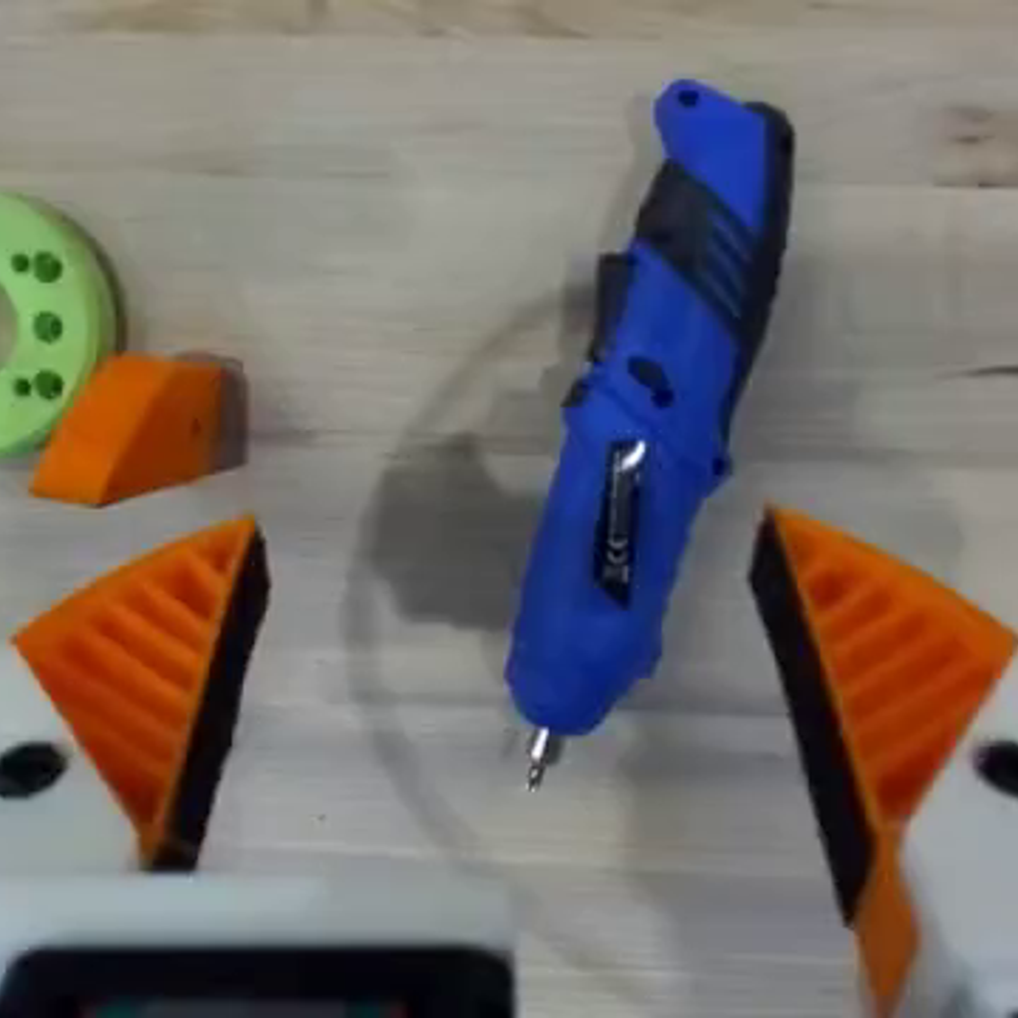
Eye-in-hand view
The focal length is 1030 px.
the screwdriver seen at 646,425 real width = 2.1 inches
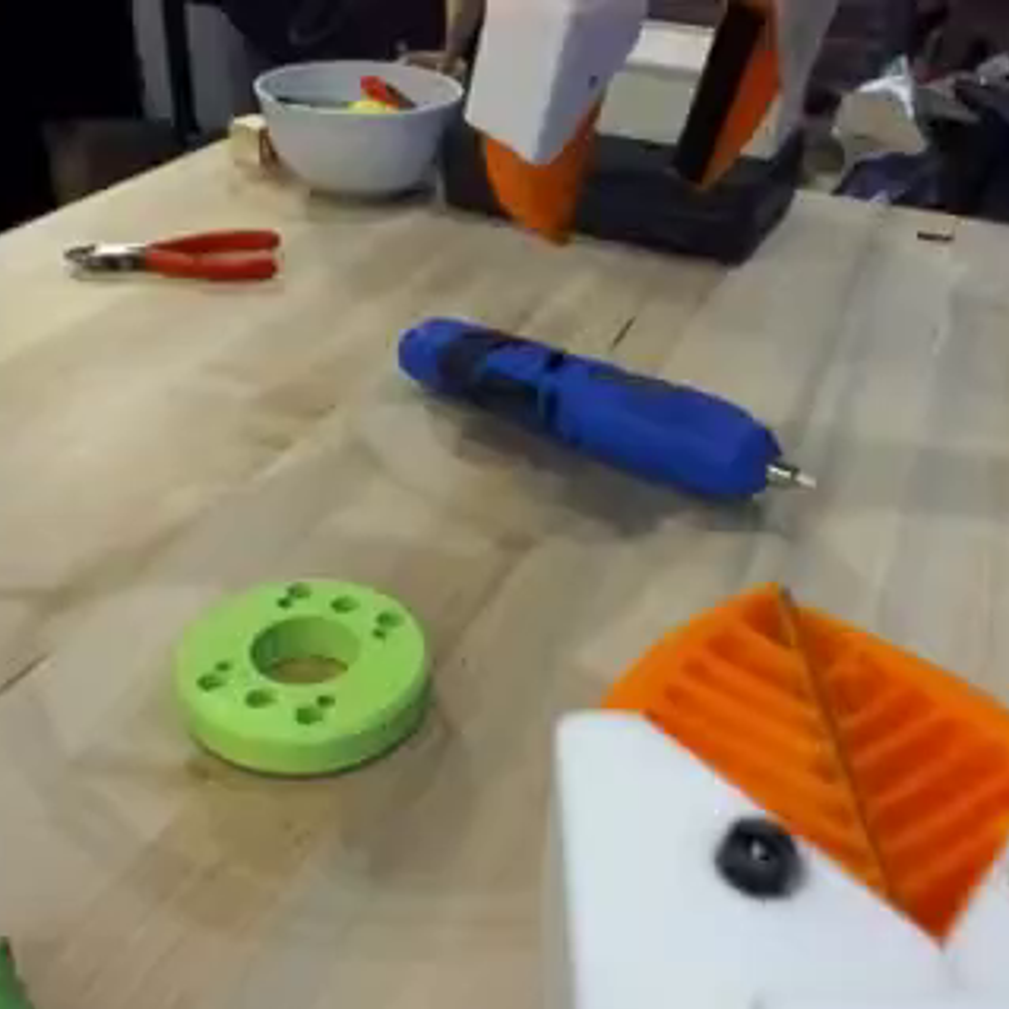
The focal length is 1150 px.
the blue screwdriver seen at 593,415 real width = 1.8 inches
